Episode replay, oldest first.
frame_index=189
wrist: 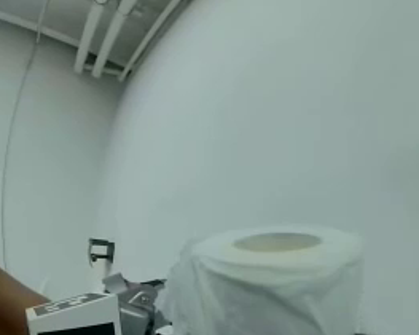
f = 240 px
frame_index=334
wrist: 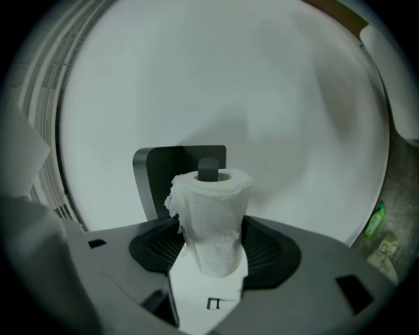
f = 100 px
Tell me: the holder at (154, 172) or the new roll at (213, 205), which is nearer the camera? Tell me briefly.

Looks like the new roll.

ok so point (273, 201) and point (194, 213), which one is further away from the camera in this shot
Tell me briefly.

Probably point (273, 201).

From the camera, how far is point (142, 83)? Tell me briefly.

The depth is 6.7 inches.

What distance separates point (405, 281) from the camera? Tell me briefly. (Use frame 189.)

6.8 inches or so.

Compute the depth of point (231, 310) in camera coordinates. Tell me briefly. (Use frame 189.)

Looks like 2.7 inches.

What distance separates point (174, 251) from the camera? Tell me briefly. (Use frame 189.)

It's roughly 24.1 inches from the lens.

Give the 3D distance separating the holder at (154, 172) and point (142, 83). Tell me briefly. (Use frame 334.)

About 9.4 inches apart.

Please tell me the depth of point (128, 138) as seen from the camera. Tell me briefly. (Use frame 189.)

It's roughly 58.5 inches from the lens.

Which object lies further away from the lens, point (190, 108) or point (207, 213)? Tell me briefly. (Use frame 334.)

Probably point (190, 108).

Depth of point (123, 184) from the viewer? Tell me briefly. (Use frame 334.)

It's about 9.5 inches away.

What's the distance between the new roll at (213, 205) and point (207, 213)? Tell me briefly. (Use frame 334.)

Estimated: 0.3 inches.

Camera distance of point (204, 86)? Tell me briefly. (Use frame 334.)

Depth: 6.3 inches.

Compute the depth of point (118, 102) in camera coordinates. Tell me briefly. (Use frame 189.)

I'd estimate 95.1 inches.

